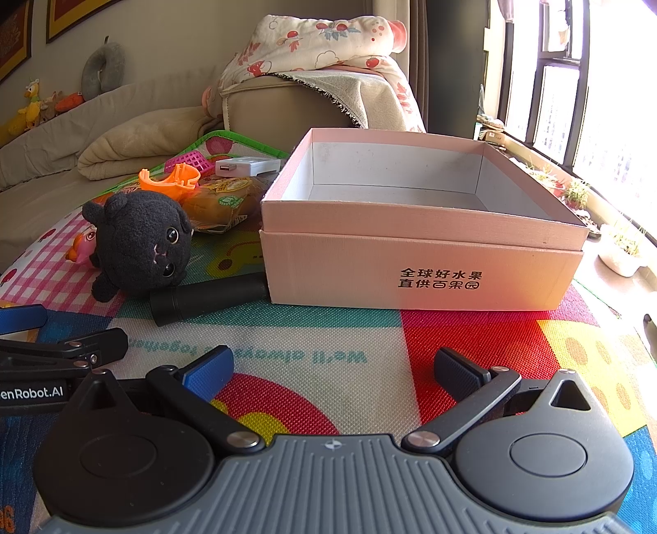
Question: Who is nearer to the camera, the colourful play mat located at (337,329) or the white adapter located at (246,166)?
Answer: The nearer one is the colourful play mat.

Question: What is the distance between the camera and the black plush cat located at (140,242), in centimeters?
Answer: Roughly 14.8 cm.

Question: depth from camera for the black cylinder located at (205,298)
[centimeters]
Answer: Looks like 16.7 cm.

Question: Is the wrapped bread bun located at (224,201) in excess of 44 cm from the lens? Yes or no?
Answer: No.

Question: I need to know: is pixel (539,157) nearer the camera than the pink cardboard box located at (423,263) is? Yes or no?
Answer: No.

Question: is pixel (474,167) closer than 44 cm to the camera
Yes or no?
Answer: Yes.

